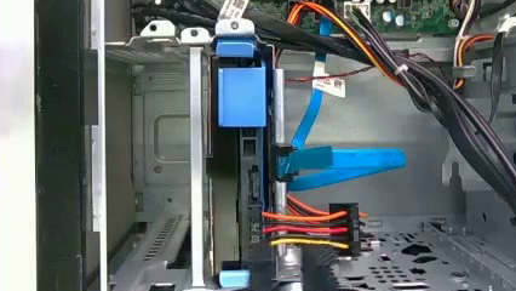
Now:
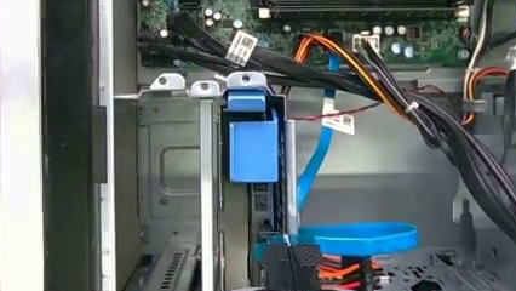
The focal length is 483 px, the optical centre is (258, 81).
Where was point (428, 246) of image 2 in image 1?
[419, 215]
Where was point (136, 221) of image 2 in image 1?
[130, 187]
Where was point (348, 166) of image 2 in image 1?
[340, 136]
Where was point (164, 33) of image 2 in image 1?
[158, 1]
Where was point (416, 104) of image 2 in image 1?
[405, 67]
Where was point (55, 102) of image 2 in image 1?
[47, 44]
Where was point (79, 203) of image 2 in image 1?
[70, 142]
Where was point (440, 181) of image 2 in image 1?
[431, 149]
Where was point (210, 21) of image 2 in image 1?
out of view
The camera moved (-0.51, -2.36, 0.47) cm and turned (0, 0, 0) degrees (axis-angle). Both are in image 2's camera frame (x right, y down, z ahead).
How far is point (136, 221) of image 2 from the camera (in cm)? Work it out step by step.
Match in image 1: (130, 187)
Lens distortion: small
Corrected for the turn = (130, 187) rotated by (0, 0, 0) degrees = (130, 187)
Disparity in y = 187 - 221 = -34 px
Pixels from centre = 187 - 81 = 106 px
Depth = (focal length × move down - pixels from centre × move ahead) / disparity = (483 × (-2.36) - 106 × 0.47) / (-34) = (-1139.88 - 49.82) / (-34) = -1189.7 / (-34) = 35.0 cm
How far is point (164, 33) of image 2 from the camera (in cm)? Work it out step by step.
Match in image 1: (158, 1)
Lens distortion: small
Corrected for the turn = (158, 1) rotated by (0, 0, 0) degrees = (158, 1)
Disparity in y = 1 - 33 = -32 px
Pixels from centre = 1 - 81 = -80 px
Depth = (focal length × move down - pixels from centre × move ahead) / disparity = (483 × (-2.36) - (-80) × 0.47) / (-32) = (-1139.88 - (-37.6)) / (-32) = -1102.28 / (-32) = 34.4 cm
